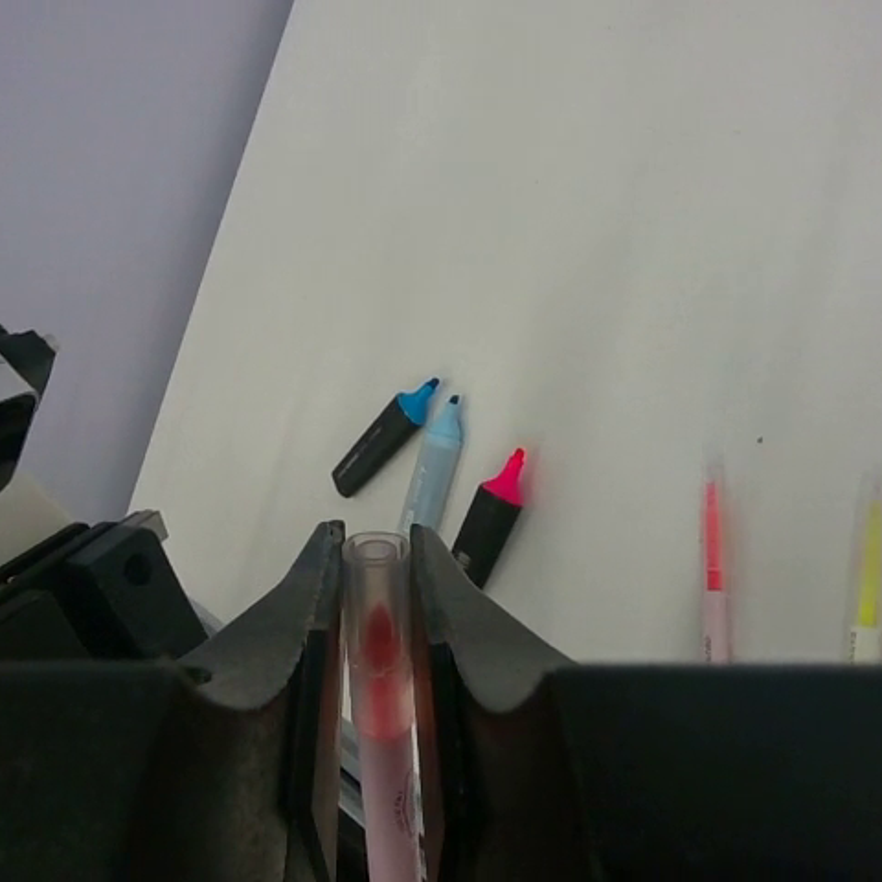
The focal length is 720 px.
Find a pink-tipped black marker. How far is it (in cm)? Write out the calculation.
Position in the image: (487, 524)
Endpoints: (470, 505), (514, 524)
Span in pixels = √((514 - 470)² + (524 - 505)²) = 48 px
Actual span ≈ 2.5 cm
Distance from the camera = focal length × actual span / span in pixels = 720 × 2.5 / 48 = 37.5 cm
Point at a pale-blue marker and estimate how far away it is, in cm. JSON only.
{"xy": [440, 454], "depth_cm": 40.7}
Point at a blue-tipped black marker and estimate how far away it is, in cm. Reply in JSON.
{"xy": [407, 412], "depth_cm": 42.9}
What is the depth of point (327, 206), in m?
0.57
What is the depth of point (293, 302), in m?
0.57
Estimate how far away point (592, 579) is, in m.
0.33
